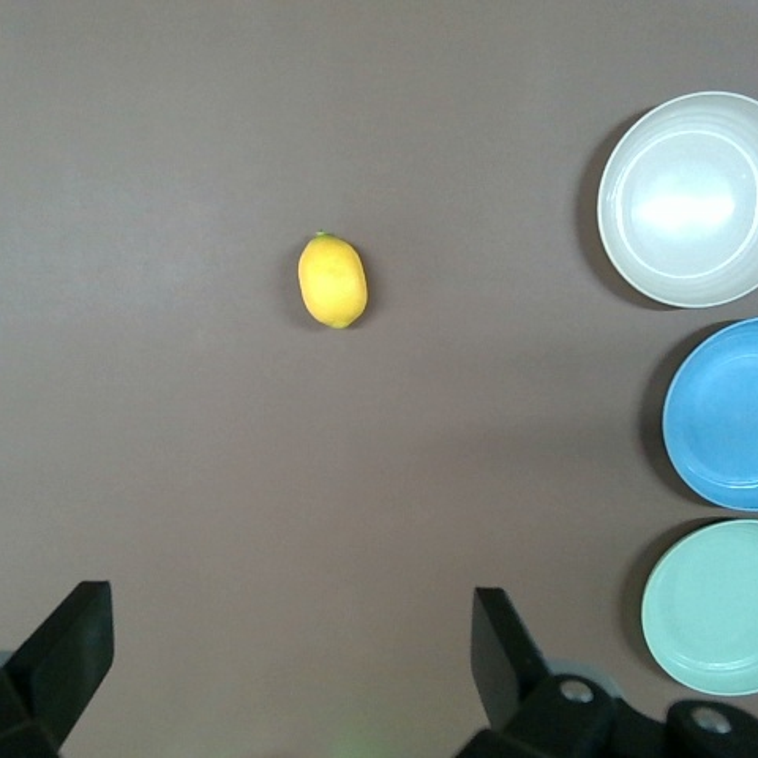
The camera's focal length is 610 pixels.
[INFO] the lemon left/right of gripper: Right
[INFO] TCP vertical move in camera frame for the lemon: Up
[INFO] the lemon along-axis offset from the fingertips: 40 centimeters
